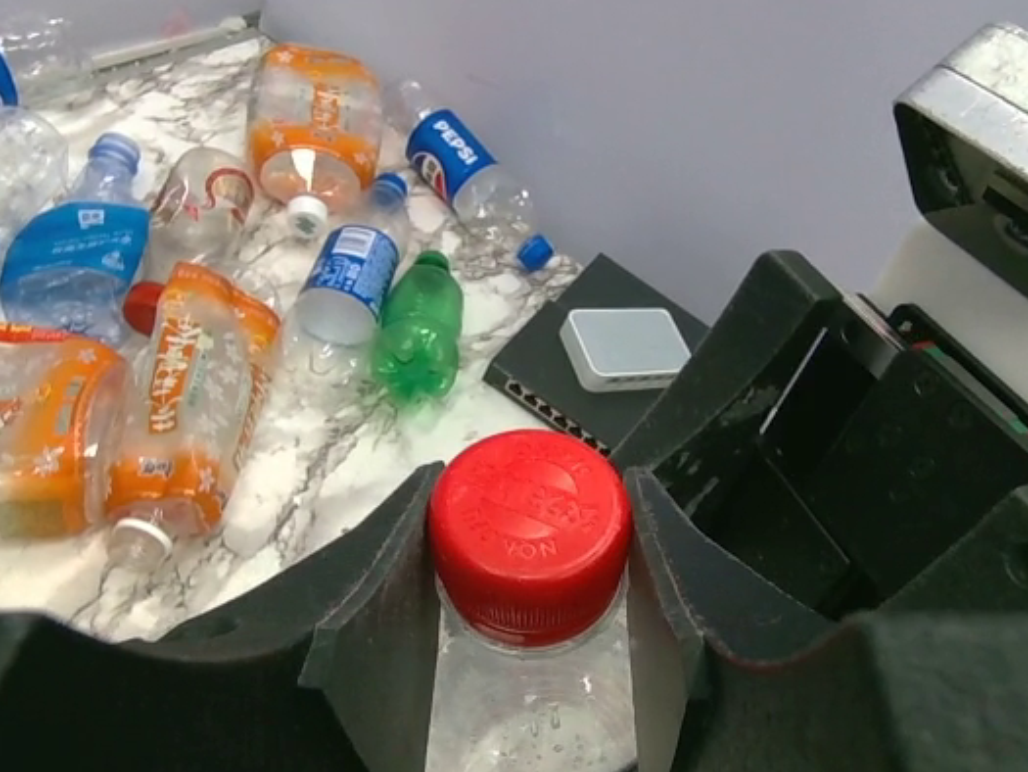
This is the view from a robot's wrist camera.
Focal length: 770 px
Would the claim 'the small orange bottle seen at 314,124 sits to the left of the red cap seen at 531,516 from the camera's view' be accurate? Yes
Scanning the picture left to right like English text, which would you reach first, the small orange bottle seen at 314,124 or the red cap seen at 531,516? The small orange bottle
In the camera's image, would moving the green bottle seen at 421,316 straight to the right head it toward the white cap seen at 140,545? No
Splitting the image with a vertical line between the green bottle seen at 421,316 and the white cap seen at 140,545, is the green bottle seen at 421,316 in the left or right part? Right
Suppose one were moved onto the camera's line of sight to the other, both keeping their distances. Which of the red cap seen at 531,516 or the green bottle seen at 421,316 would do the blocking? The red cap
